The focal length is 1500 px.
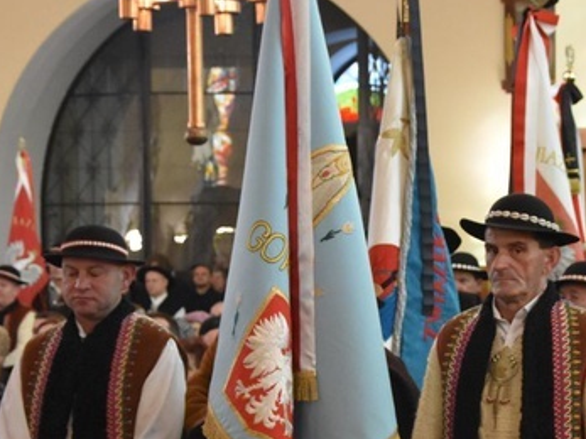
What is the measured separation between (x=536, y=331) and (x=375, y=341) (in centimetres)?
41

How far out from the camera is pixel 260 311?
11.9 ft

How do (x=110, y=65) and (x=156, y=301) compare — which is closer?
(x=156, y=301)

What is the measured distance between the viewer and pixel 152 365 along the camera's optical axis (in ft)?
13.7

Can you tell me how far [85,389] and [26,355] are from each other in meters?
0.26

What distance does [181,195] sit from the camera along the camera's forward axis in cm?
1455

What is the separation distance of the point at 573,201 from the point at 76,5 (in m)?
7.99

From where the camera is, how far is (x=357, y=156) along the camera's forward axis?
45.4ft

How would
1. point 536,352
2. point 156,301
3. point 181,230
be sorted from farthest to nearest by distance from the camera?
1. point 181,230
2. point 156,301
3. point 536,352

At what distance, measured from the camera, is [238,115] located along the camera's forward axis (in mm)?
14459

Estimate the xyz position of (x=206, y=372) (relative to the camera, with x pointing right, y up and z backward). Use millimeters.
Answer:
(-259, -460, -4534)

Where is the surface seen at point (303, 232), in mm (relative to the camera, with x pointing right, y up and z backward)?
(25, -31, -3717)

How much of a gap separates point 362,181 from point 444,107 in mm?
1415

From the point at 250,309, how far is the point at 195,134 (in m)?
4.28

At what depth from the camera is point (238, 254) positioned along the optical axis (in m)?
3.72

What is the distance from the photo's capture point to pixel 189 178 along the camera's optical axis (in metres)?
14.6

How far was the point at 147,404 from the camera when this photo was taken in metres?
4.10

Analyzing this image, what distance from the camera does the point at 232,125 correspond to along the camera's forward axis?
14.5m

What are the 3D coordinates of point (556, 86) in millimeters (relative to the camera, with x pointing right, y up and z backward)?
(1390, 702, -7887)

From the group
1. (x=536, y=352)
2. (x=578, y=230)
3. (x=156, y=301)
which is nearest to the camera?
(x=536, y=352)

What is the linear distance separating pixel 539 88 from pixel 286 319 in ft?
10.7

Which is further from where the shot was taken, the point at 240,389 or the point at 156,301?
the point at 156,301

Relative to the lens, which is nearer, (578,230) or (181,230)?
(578,230)
